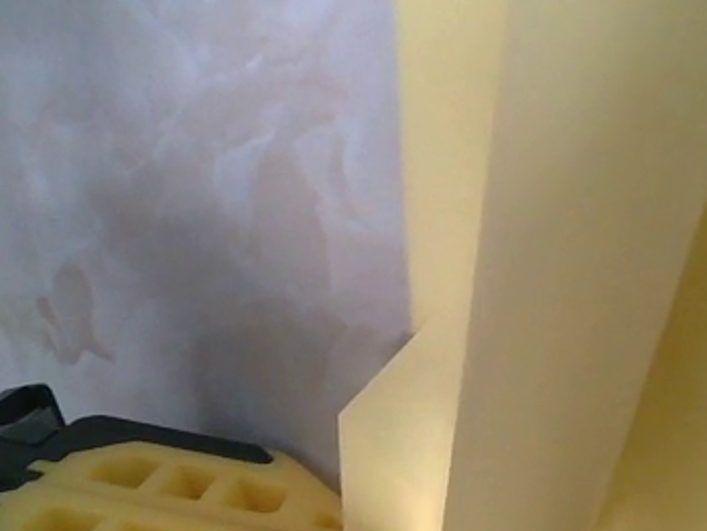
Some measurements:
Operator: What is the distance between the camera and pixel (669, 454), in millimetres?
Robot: 91
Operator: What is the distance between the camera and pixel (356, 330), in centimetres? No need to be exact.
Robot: 13
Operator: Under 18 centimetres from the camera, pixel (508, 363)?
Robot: yep
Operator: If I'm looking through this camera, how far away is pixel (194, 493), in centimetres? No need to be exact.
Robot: 14
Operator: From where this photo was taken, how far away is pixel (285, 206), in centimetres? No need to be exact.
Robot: 14
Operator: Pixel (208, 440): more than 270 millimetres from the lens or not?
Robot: nope
